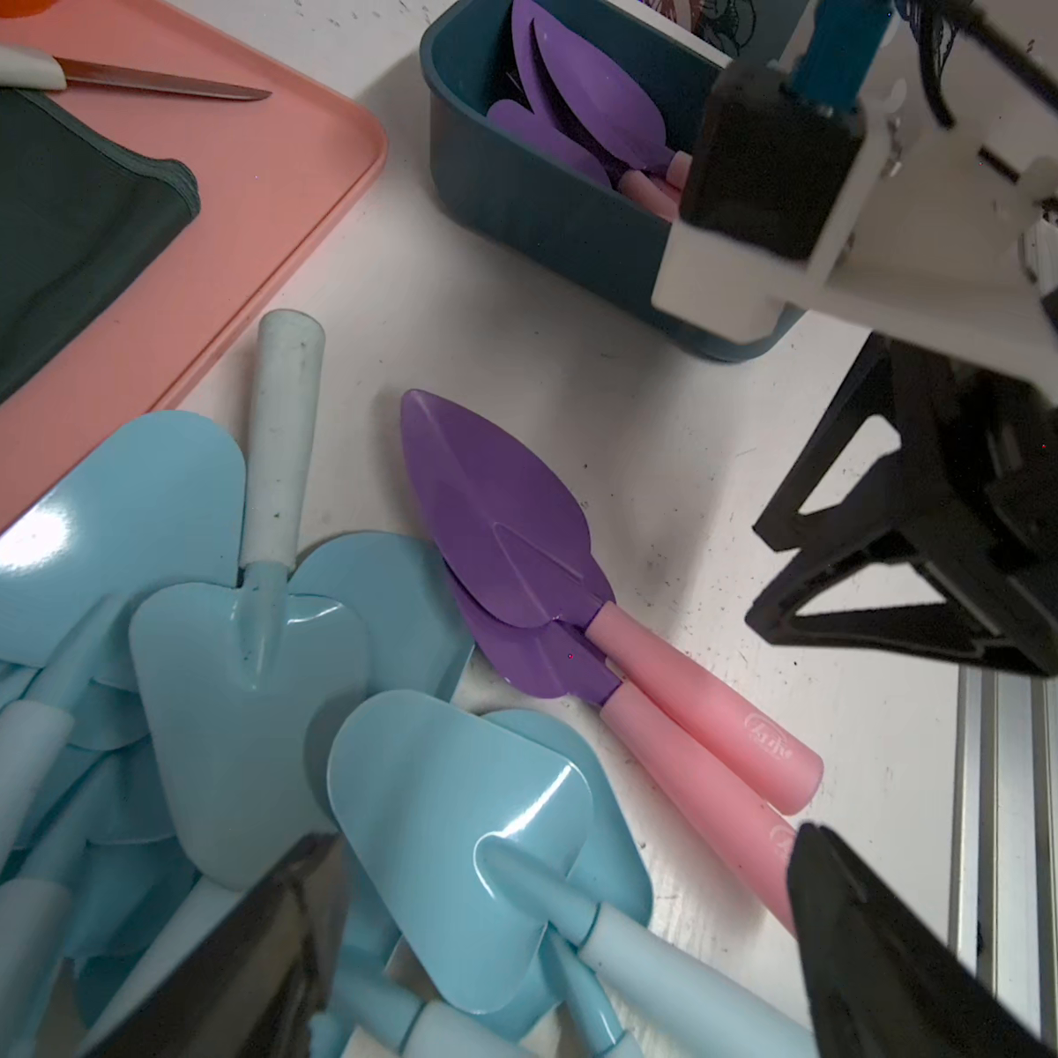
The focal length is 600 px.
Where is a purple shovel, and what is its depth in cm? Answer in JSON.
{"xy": [506, 523], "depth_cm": 23.9}
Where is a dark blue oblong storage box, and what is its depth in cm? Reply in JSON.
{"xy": [518, 196], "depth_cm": 29.9}
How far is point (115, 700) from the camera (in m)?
0.182
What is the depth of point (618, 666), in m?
0.236
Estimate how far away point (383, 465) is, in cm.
25.8
